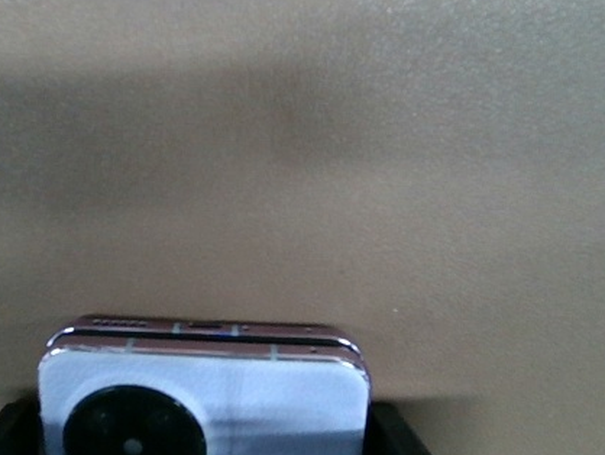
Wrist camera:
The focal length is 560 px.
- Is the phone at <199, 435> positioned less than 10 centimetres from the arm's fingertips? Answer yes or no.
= yes
